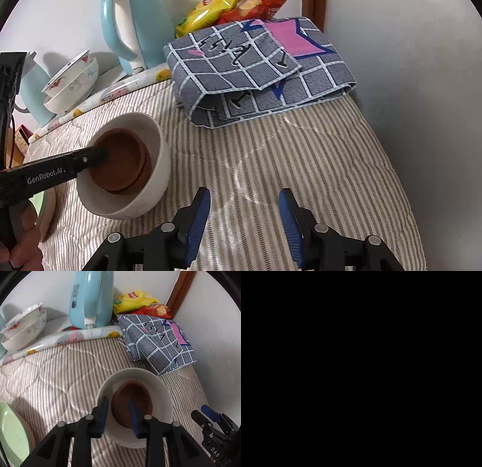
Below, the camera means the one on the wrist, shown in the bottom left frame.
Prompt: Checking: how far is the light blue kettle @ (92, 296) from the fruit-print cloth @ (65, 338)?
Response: 12.4 centimetres

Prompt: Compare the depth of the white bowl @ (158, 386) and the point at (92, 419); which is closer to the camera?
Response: the point at (92, 419)

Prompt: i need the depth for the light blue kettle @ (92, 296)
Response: 14.2 centimetres

